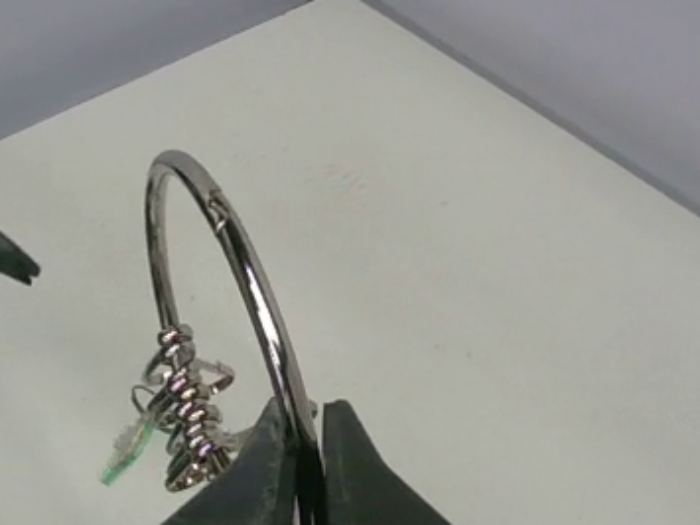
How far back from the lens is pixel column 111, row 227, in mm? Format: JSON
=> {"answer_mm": 699}
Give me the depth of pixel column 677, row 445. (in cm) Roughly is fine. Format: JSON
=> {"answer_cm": 58}
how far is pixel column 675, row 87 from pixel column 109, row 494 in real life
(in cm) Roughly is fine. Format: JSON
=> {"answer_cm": 61}
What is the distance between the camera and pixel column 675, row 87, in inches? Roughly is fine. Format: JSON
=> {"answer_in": 29}
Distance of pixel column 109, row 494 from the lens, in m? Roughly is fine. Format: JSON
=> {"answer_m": 0.53}
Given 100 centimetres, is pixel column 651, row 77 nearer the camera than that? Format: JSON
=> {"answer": true}
